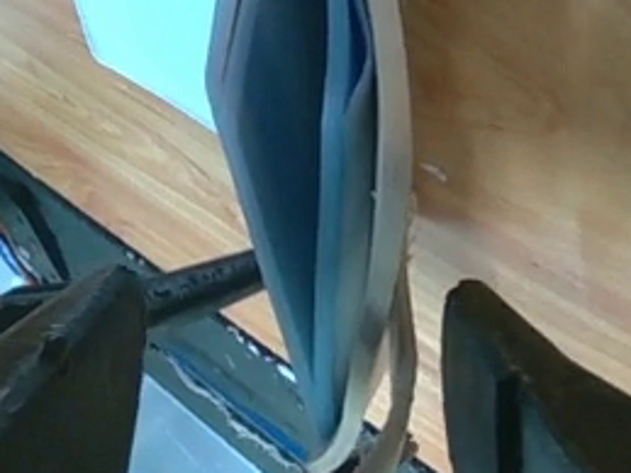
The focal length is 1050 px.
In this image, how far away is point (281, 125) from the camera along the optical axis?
0.519ft

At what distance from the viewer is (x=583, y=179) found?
0.166m

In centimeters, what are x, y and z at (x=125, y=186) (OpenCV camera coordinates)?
(-6.6, -1.8, 36.7)

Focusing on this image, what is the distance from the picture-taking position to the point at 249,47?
6.16 inches

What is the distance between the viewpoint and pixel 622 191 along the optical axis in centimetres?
16.1

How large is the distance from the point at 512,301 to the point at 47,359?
12.0cm

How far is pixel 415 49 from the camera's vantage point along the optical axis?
0.178 metres

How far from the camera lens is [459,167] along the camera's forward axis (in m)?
0.192

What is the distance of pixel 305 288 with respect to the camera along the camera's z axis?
6.52 inches

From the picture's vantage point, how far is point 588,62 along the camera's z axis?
0.483 feet

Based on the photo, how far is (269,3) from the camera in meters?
0.153

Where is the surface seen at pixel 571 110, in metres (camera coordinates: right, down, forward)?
(0.039, -0.019, 0.157)

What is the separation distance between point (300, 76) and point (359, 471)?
0.241 ft

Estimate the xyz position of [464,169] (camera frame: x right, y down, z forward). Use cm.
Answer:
(2.7, -1.2, 19.1)
